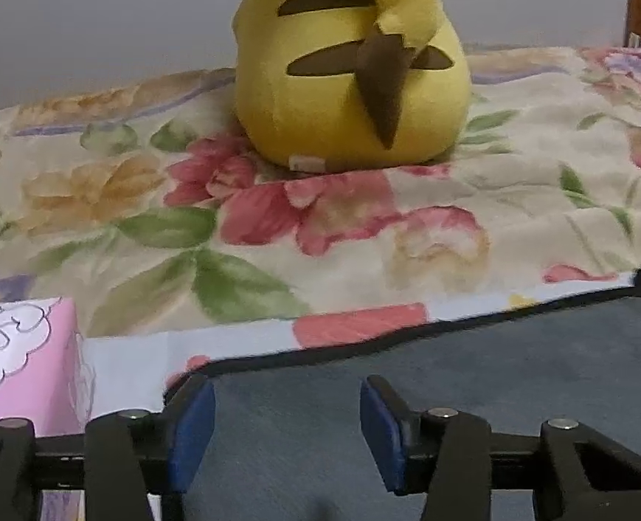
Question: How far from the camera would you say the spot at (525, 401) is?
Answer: 23.2 centimetres

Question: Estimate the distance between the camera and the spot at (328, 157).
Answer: 46.3 centimetres

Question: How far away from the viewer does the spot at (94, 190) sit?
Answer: 47.0 centimetres

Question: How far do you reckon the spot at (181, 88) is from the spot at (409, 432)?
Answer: 62.7 centimetres

